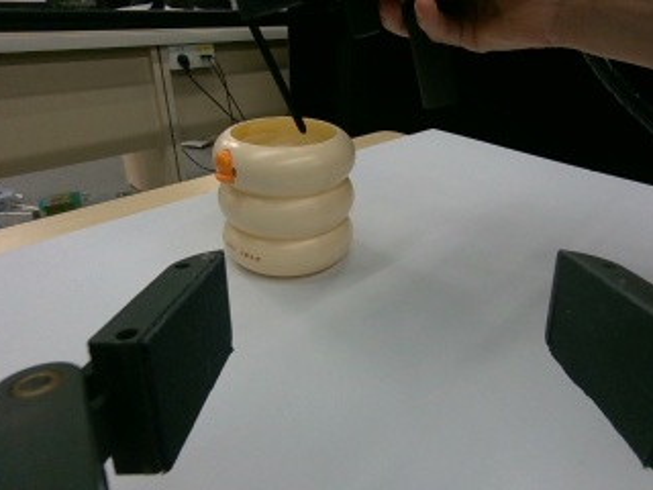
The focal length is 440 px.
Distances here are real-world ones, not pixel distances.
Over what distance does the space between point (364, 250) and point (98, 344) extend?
0.32 m

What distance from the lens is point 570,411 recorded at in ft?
0.75

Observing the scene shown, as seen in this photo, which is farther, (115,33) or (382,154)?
(115,33)

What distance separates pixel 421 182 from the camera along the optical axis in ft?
1.72

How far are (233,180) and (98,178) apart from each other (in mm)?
2147

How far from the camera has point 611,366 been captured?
0.08 metres

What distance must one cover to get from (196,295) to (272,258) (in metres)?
0.24

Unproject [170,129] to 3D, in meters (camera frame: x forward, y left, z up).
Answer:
(1.788, 0.616, 0.458)

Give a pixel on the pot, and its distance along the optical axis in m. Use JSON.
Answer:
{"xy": [286, 201], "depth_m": 0.303}

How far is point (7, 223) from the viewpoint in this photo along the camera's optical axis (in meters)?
1.97

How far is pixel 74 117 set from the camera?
5.185 ft

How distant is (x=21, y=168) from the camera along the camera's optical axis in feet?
5.08

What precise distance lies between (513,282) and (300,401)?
196 mm

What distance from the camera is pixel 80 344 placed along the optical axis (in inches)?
10.84

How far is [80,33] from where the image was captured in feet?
4.66

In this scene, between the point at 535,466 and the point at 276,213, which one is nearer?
the point at 535,466

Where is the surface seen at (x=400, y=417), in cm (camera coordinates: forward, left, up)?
(22.6, -3.9, -8.9)

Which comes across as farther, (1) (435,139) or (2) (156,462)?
(1) (435,139)
